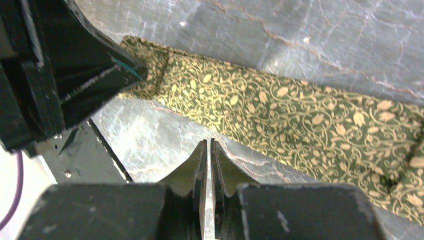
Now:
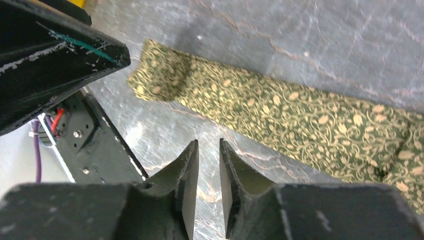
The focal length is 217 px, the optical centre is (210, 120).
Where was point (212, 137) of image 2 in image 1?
[199, 139]
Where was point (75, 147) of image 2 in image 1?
[56, 149]
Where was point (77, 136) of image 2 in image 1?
[57, 138]
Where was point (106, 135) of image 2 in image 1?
[87, 136]
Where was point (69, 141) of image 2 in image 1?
[49, 143]
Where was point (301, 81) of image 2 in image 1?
[299, 73]
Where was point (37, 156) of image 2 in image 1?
[18, 159]
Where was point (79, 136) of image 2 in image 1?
[59, 137]
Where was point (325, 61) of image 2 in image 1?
[328, 48]
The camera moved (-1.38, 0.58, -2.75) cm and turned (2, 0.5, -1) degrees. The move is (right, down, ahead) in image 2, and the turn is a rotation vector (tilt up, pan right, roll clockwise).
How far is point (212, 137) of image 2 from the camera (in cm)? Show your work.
In image 1: (199, 139)
Lens distortion: small
Corrected for the turn = (199, 139) rotated by (-2, -0.5, 1) degrees = (197, 146)
Shift in x = 197 - 212 = -15 px
Pixels from centre = 197 - 210 = -13 px
Depth = (focal length * move right - pixels from centre * move ahead) / shift = (217 * (-1.38) - (-13) * (-2.75)) / (-15) = (-299.46 - 35.75) / (-15) = -335.21 / (-15) = 22.3 cm
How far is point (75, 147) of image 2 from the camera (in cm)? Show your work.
In image 1: (56, 149)
Lens distortion: small
Corrected for the turn = (56, 149) rotated by (-2, -0.5, 1) degrees = (52, 154)
Shift in x = 52 - 75 = -23 px
Pixels from centre = 52 - 210 = -158 px
Depth = (focal length * move right - pixels from centre * move ahead) / shift = (217 * (-1.38) - (-158) * (-2.75)) / (-23) = (-299.46 - 434.5) / (-23) = -733.96 / (-23) = 31.9 cm
